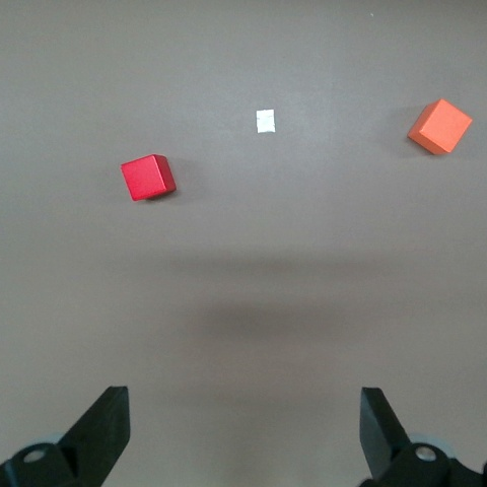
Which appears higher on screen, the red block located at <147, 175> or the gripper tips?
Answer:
the red block located at <147, 175>
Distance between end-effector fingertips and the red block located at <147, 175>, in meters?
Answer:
0.408 m
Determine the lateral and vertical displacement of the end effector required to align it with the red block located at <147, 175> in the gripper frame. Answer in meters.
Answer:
left 0.150 m, then up 0.126 m
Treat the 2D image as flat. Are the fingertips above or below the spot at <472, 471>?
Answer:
above
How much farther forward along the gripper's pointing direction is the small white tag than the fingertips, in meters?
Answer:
0.396 m
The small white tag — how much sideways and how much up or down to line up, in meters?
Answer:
right 0.000 m, then up 0.210 m
